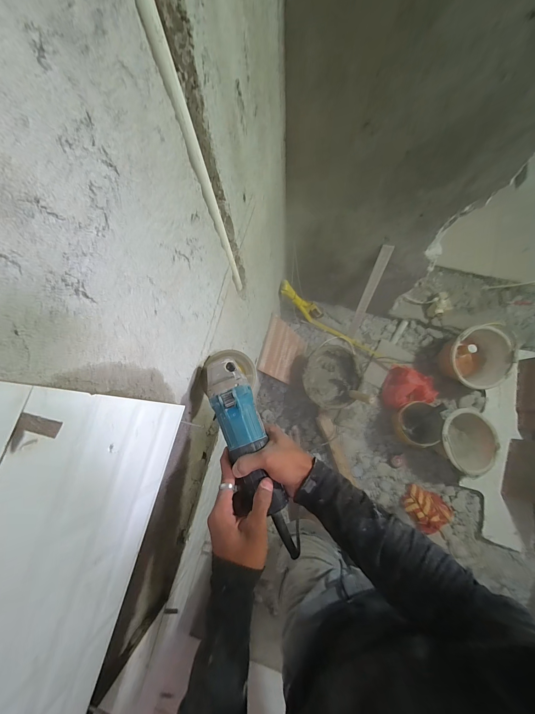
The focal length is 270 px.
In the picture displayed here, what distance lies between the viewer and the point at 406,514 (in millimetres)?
1197

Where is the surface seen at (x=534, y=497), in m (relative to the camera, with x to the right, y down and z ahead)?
(1.080, 0.568, 1.111)

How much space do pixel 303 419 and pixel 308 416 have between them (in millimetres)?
67

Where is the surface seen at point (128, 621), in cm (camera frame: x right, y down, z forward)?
(-22.6, 42.9, 44.5)

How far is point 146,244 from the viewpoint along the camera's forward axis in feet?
0.882

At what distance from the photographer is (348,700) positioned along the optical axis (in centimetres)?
24.3

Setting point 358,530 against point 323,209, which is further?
point 323,209

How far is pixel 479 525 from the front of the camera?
1.142 meters

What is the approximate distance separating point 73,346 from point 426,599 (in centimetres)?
45.6

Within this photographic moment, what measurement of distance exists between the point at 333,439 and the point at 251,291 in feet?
2.666

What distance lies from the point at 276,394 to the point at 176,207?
3.714 ft

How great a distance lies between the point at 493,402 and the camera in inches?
49.13

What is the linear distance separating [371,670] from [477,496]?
123.2 centimetres

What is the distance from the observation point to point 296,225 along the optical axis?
36.39 inches

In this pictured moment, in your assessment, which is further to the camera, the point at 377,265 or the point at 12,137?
the point at 377,265

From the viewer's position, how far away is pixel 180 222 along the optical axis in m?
0.318

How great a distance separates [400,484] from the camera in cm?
121.9

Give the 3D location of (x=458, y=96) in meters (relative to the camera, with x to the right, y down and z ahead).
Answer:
(0.351, -0.478, 0.504)

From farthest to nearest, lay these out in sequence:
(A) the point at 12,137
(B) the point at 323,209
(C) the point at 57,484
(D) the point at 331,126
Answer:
(B) the point at 323,209 → (D) the point at 331,126 → (C) the point at 57,484 → (A) the point at 12,137

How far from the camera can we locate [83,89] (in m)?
0.173

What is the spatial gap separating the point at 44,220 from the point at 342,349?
1159 millimetres

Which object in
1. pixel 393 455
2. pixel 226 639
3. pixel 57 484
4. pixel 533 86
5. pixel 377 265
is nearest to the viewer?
pixel 57 484

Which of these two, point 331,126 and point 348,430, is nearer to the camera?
point 331,126
